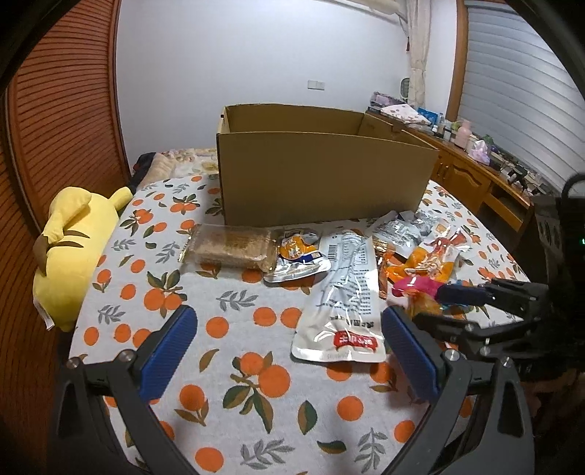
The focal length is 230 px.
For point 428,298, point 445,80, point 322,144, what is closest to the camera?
point 428,298

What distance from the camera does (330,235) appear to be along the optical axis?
26.7 cm

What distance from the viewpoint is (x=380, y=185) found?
278 mm

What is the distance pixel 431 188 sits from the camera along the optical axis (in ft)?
1.470

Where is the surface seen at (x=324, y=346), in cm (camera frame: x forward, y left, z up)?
(16.5, -2.6, -8.3)

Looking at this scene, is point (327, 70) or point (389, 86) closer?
point (327, 70)

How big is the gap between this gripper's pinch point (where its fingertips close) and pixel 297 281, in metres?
0.092

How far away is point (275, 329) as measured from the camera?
18.1 centimetres

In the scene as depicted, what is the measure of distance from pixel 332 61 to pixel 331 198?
83.68 inches

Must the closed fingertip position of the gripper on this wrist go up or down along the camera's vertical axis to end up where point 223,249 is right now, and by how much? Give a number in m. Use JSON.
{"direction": "up", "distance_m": 0.028}

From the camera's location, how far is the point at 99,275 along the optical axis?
19.4cm

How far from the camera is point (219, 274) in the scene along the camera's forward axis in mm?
221

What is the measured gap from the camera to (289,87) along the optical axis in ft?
5.576

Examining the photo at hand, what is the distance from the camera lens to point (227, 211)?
0.824 feet

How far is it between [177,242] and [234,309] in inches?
4.77

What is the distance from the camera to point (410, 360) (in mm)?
73

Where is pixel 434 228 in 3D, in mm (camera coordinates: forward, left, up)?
(291, -218, 21)

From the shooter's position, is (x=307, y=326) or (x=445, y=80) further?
(x=445, y=80)

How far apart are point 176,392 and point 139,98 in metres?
2.225

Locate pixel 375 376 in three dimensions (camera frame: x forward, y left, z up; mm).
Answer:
(151, -69, -109)

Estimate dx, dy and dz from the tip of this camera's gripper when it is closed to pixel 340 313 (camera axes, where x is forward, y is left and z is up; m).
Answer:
(0.053, -0.042, -0.026)

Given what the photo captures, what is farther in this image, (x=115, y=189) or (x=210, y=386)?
(x=115, y=189)

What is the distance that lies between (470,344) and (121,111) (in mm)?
2414

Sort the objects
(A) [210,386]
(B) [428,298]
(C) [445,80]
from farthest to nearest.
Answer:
(C) [445,80], (B) [428,298], (A) [210,386]

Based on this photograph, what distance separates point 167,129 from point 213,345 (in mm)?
2127

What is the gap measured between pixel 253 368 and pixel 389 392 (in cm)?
11.2

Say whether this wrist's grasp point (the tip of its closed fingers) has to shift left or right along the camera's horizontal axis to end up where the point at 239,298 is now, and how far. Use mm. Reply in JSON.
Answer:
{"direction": "left", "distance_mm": 48}
